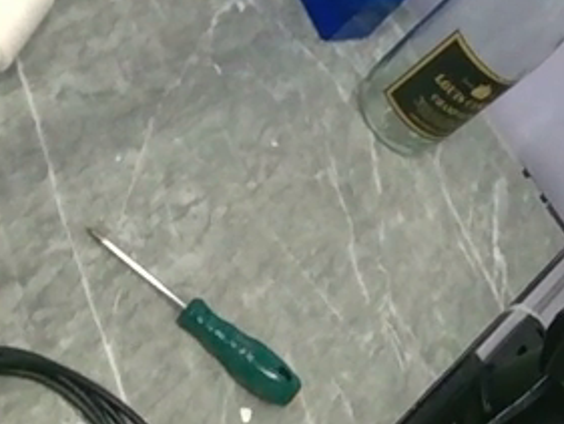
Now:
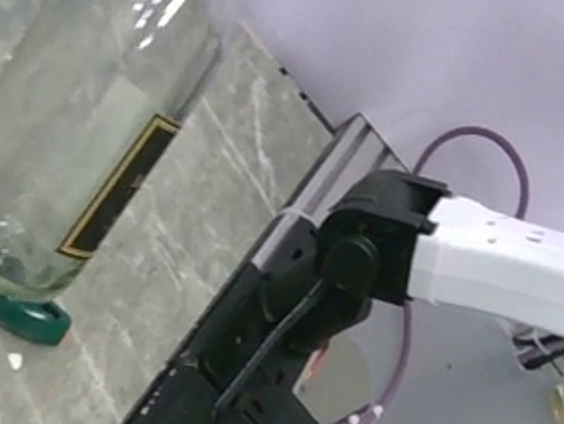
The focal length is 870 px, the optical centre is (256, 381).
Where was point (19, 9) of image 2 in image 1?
[288, 101]
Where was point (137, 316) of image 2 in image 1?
[360, 389]
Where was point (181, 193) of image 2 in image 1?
[415, 280]
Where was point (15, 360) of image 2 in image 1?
[245, 414]
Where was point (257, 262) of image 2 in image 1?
[481, 353]
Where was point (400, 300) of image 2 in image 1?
out of view
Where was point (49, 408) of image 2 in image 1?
out of view
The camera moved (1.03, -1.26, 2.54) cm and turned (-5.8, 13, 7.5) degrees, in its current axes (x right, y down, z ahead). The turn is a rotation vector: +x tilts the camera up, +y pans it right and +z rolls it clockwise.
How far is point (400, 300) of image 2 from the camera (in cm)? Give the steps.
In image 1: out of view, so can't triangulate
Depth by eye ~ 56.6 cm
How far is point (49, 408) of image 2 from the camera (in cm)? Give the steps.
In image 1: out of view, so can't triangulate
Depth by eye ~ 50.1 cm
